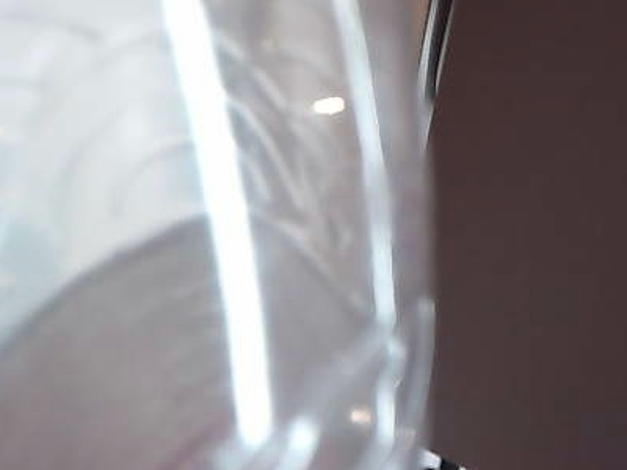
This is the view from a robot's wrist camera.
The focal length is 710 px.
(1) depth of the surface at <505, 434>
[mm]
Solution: Roughly 570 millimetres.
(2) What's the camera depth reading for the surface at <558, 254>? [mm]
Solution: I'd estimate 505 millimetres.
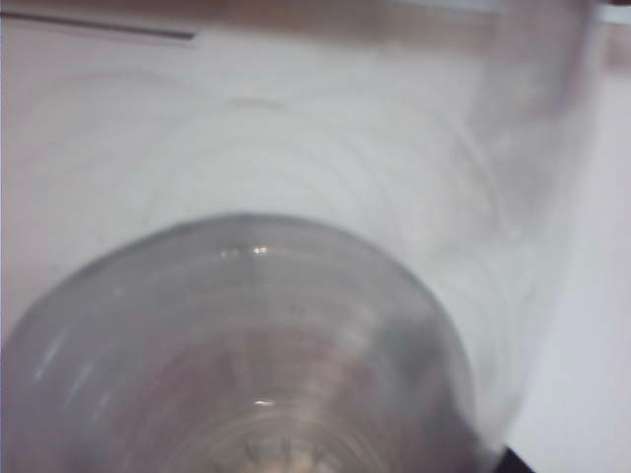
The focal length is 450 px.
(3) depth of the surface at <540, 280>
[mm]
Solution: Roughly 240 millimetres.
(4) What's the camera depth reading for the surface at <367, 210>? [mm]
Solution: I'd estimate 304 millimetres.
